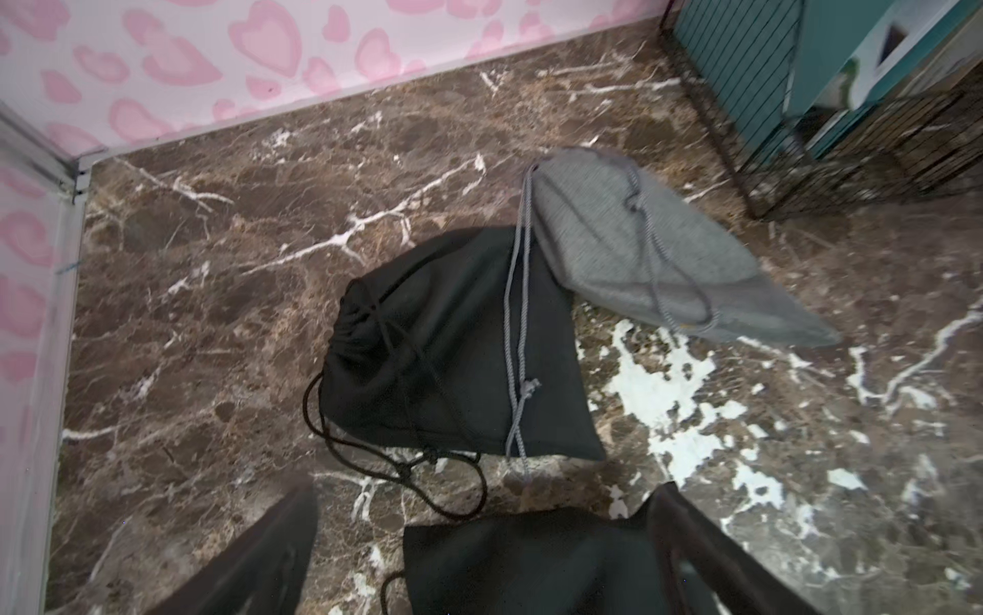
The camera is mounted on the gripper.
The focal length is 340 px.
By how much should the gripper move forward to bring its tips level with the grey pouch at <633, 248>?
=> 6.7 in
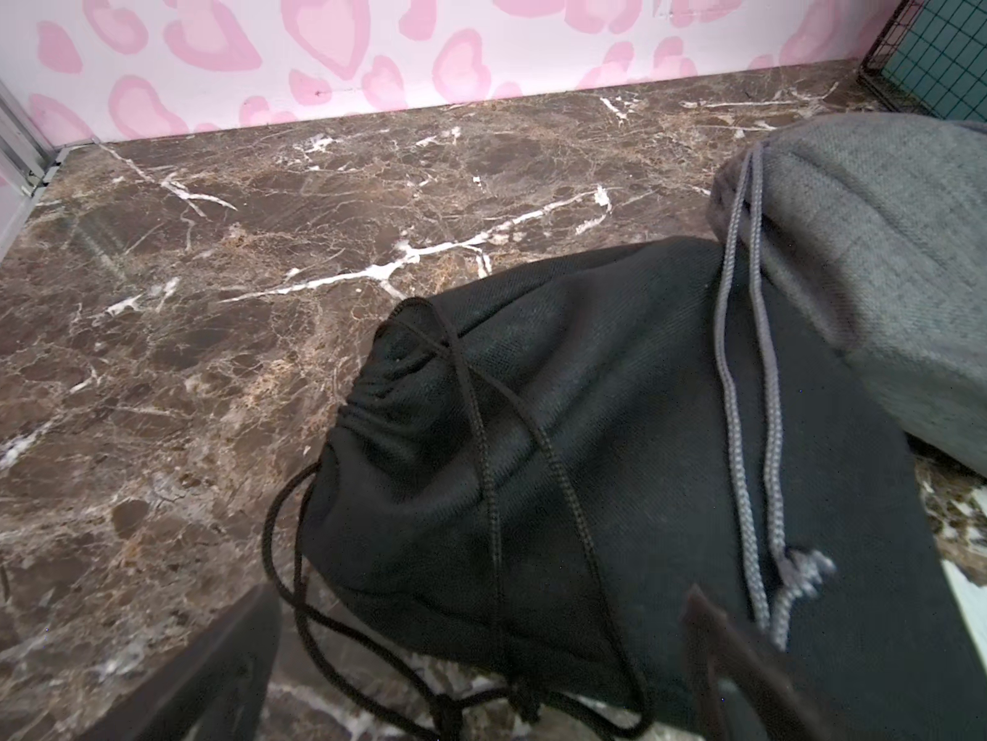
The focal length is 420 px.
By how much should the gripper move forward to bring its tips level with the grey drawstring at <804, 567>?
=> 0.5 in
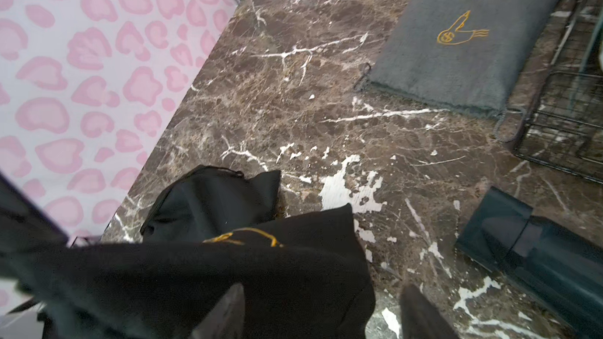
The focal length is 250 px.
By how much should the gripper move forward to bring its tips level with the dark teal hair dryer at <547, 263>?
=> 3.3 in
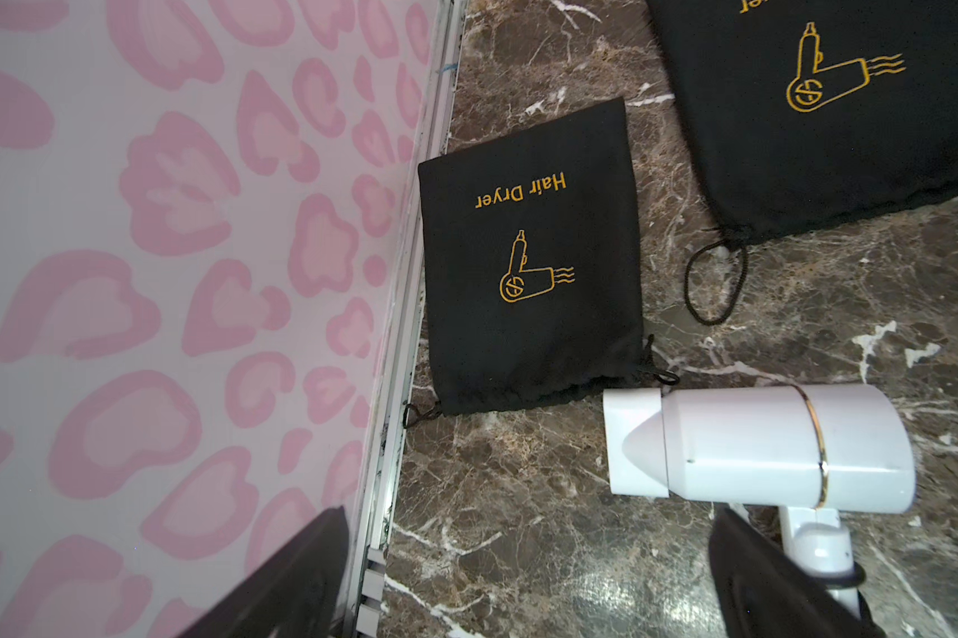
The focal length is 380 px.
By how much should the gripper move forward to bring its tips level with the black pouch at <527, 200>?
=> 11.8 in
